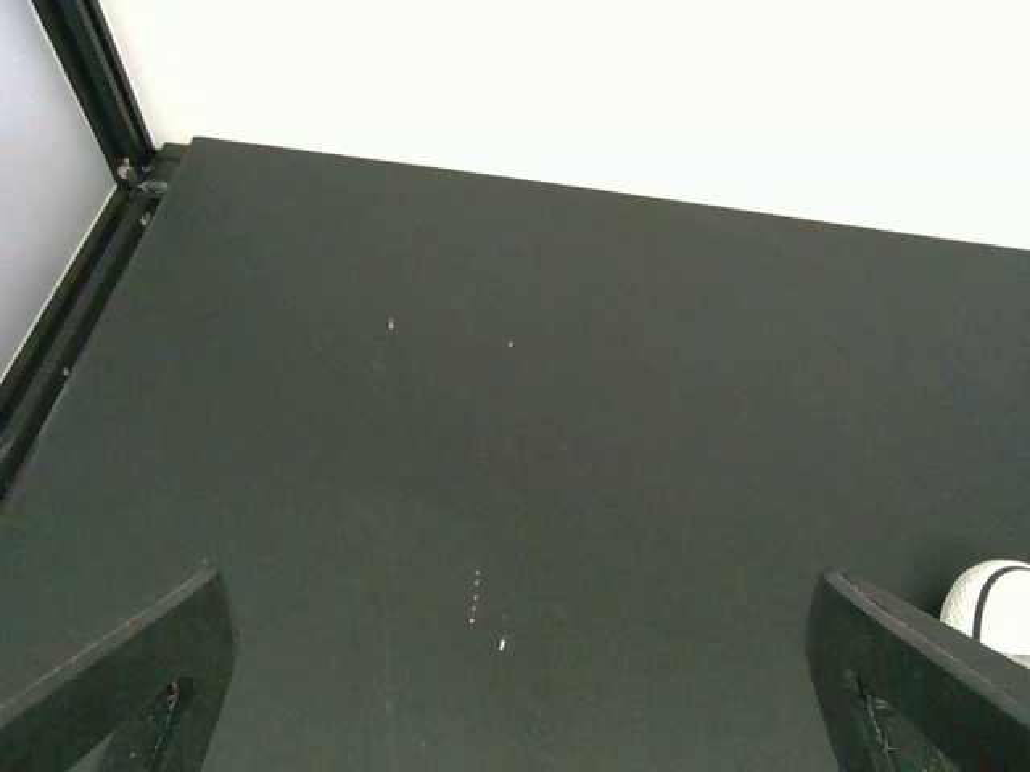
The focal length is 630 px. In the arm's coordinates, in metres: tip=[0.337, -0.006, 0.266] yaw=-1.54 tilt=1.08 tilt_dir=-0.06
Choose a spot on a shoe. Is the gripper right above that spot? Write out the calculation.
Shoe: pixel (985, 607)
Where the gripper would land: (430, 770)
Gap right in the image ≈ 0.308 m
Gap up in the image ≈ 0.085 m
Image right, in the arm's axes = (cos(yaw), sin(yaw)) = (cos(-1.54), sin(-1.54)) = (0.031, -1.000)
Image up, in the arm's axes = (-sin(yaw), cos(yaw)) = (1.000, 0.031)
Move = gap right × image right + gap up × image up = 0.308 × (0.031, -1.000) + 0.085 × (1.000, 0.031) = (0.095, -0.305) m
New position = tip + move = (0.337, -0.006) + (0.095, -0.305) = (0.432, -0.311) m
Distance to move = √(0.095² + (-0.305)²) = 0.319 m
Lined up (within 0.02 m)? 0.319 ≥ 0.02, so no
